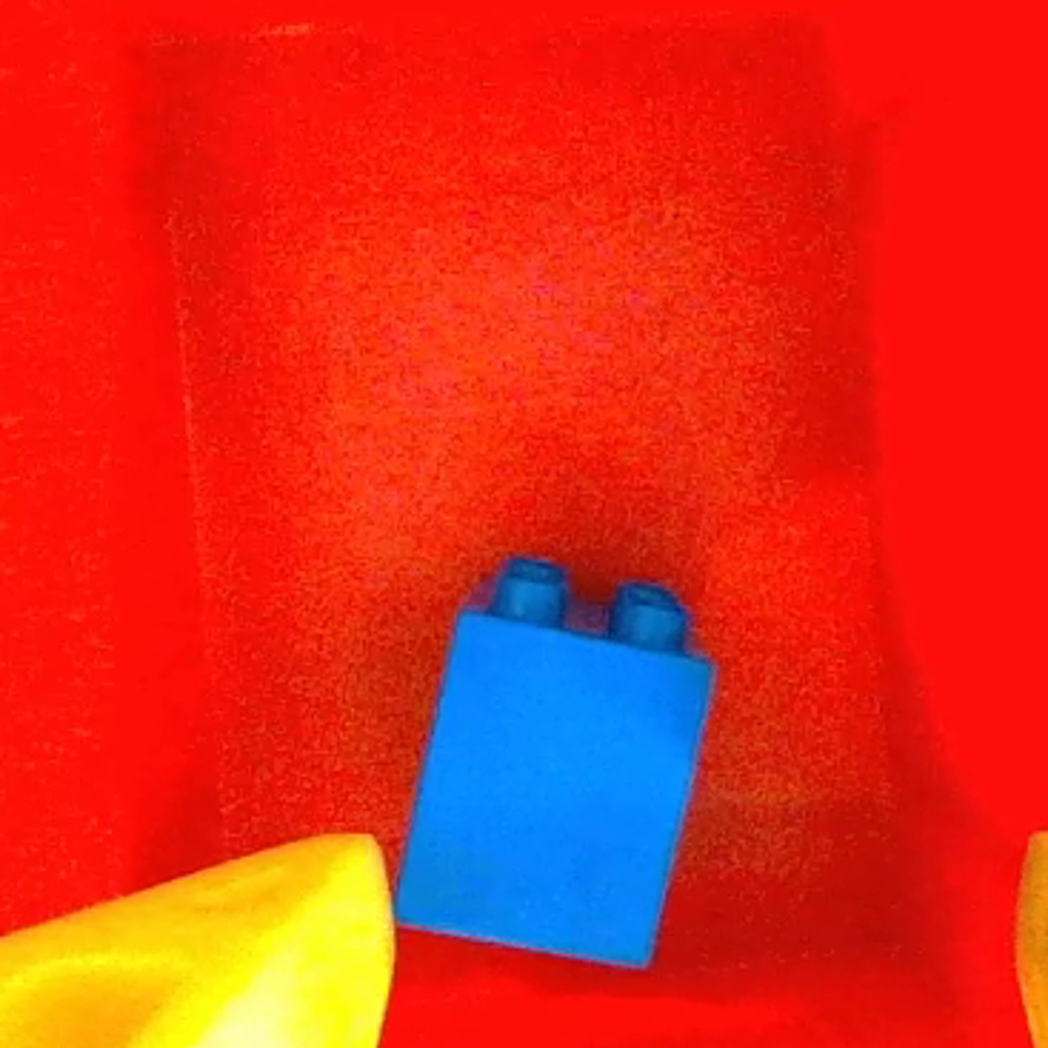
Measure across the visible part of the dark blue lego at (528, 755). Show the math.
Real size ≈ 3.2 cm
Edges: (434, 734), (690, 792)
Apparent size = √((690 - 434)² + (792 - 734)²) = 262 px
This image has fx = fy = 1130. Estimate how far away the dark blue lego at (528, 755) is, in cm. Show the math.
Distance = focal length × real size / apparent size = 1130 × 3.2 / 262 = 13.8 cm
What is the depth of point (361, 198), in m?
0.161
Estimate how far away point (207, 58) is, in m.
0.157
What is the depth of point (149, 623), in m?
0.140
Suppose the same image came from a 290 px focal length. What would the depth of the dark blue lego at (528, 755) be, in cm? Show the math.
Distance = focal length × real size / apparent size = 290 × 3.2 / 262 = 3.5 cm
